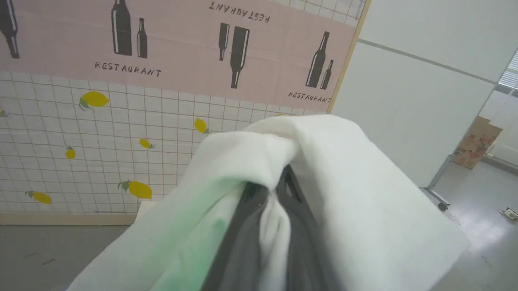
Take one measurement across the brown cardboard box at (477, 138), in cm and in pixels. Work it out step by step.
Actual size ≈ 49.8 cm
Opposite edges: (460, 164), (489, 123)
Size in the image = sqrt((489 - 460)^2 + (164 - 123)^2) = 50 px
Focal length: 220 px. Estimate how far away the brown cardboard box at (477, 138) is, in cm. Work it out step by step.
Distance from the camera = focal length * actual size / size in the image = 220 * 49.8 / 50 = 219.1 cm
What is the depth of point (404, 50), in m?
0.975
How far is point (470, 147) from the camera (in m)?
2.286
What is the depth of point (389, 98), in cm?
110.3
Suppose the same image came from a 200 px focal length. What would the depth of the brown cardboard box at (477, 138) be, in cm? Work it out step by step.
Distance from the camera = focal length * actual size / size in the image = 200 * 49.8 / 50 = 199.2 cm
